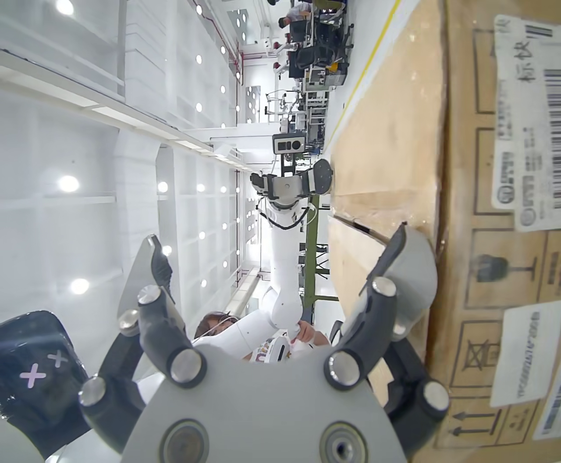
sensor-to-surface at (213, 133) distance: 6.10 meters
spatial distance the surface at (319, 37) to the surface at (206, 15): 3.80 meters
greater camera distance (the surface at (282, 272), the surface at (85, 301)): The surface at (85, 301)
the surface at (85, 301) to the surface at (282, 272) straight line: 4.67 meters
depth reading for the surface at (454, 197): 0.08 meters
